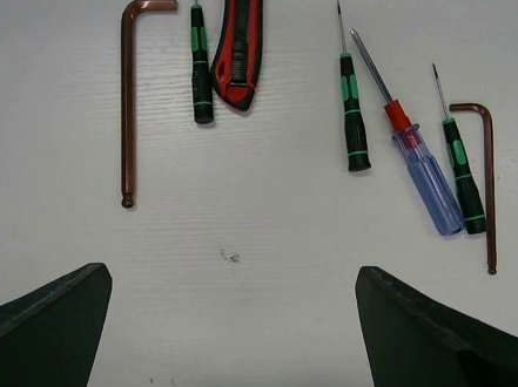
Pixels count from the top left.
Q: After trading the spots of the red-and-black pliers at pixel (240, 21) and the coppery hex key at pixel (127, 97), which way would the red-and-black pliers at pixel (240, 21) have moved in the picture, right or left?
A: left
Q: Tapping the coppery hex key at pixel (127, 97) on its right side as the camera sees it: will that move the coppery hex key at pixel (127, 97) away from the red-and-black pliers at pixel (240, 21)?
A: yes
